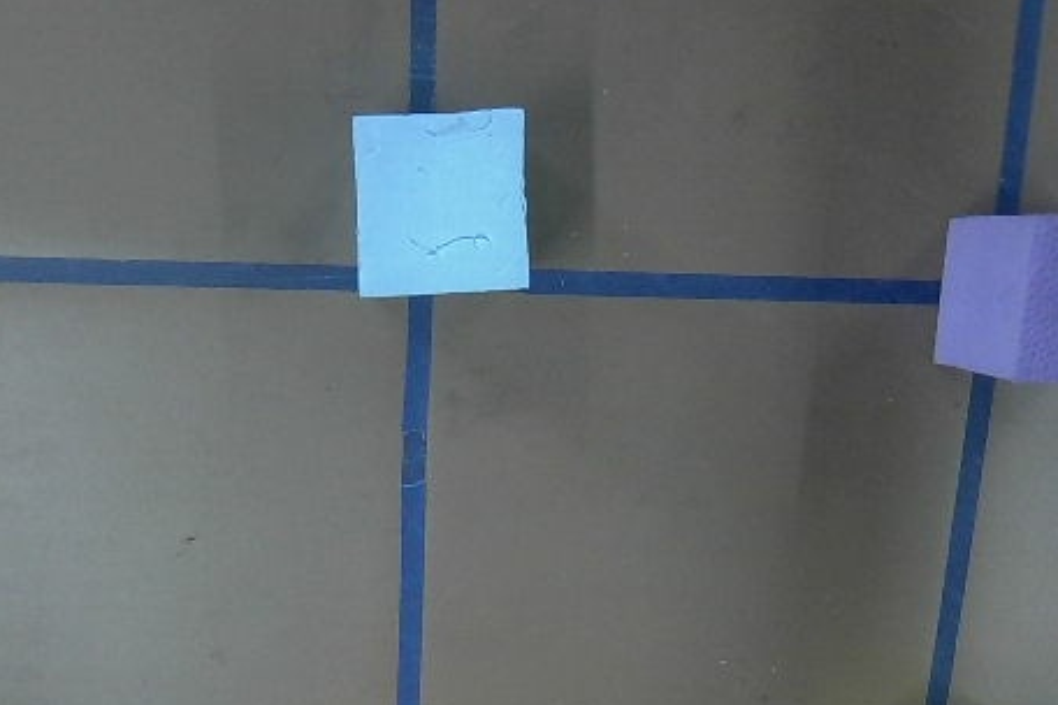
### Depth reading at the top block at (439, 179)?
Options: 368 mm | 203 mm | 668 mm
368 mm

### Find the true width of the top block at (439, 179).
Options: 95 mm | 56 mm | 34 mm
56 mm

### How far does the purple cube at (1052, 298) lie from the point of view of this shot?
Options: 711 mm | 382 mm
382 mm

